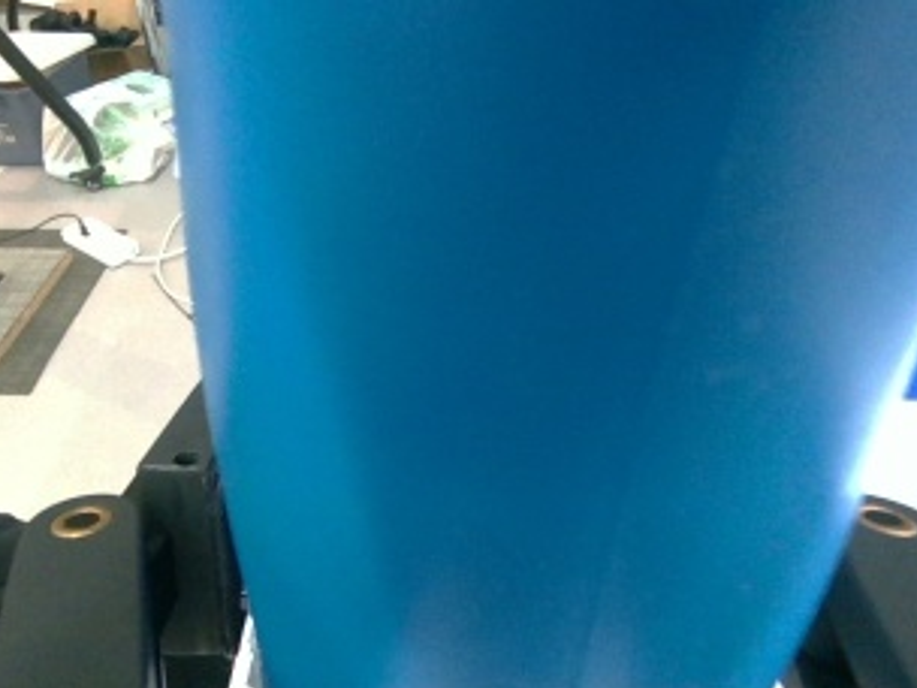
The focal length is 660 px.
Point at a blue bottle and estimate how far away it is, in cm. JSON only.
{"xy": [580, 224], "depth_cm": 3.9}
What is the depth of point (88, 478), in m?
1.140
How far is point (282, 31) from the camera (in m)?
0.038
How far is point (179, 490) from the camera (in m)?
0.080
